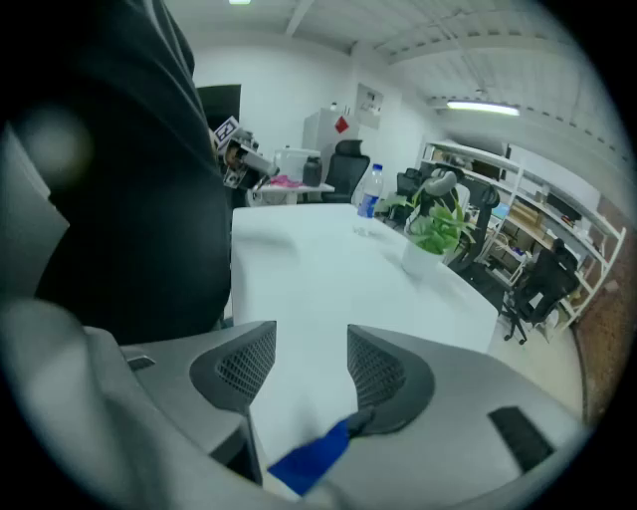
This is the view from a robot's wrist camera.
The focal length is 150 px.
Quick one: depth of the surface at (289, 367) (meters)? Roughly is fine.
0.17 m.

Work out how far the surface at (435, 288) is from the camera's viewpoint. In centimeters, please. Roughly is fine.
32 cm.

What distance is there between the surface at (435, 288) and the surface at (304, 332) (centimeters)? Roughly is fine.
34 cm.

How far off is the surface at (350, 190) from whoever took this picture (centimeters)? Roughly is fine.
136 cm.

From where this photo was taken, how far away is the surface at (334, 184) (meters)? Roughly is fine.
1.52 m.

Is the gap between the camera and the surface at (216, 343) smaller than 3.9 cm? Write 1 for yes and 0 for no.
0

